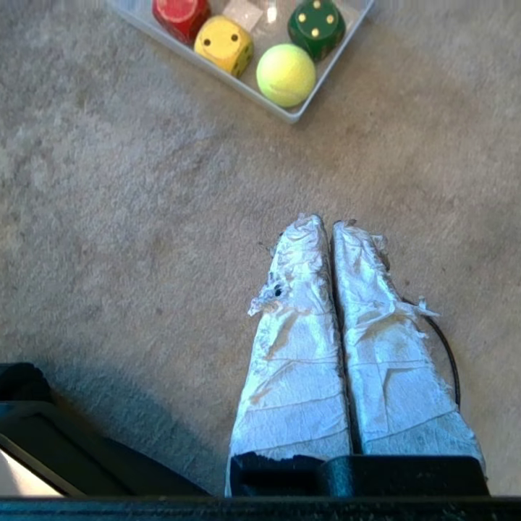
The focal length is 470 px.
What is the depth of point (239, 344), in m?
0.559
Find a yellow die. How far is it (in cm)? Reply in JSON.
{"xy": [223, 45], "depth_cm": 50.0}
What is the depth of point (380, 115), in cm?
55.2
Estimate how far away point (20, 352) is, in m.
0.564
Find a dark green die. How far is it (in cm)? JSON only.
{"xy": [315, 27], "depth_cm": 49.7}
